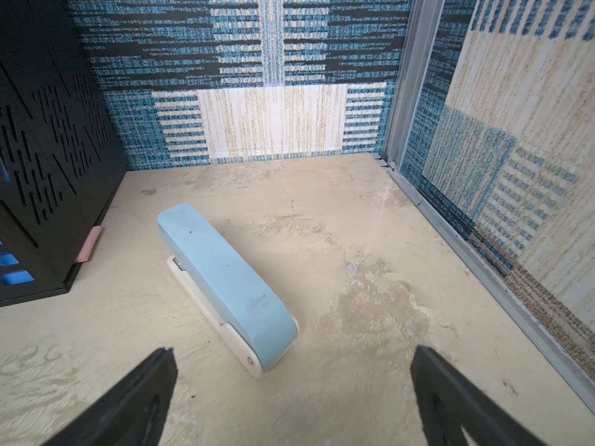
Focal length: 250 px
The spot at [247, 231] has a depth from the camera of 311 millimeters.
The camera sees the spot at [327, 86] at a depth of 431 millimeters.
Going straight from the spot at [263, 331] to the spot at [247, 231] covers 159 millimeters.
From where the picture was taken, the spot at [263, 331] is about 168 millimeters away.
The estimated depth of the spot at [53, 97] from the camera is 264 millimeters.
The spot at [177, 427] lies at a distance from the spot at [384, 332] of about 166 millimeters.
